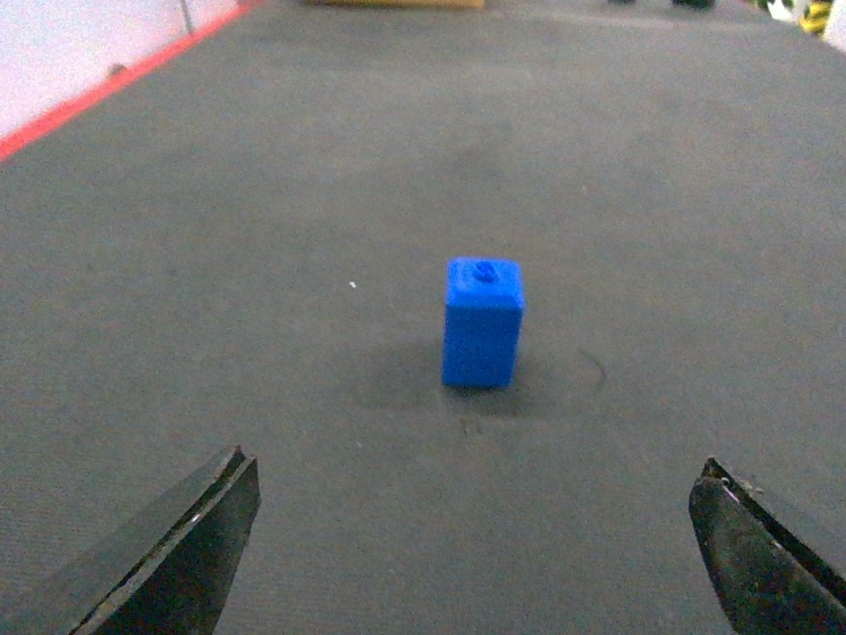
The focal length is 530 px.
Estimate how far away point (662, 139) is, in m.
0.68
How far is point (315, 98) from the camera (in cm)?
75.7
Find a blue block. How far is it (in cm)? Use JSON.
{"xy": [484, 323], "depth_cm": 30.8}
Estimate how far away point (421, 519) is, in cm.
27.5
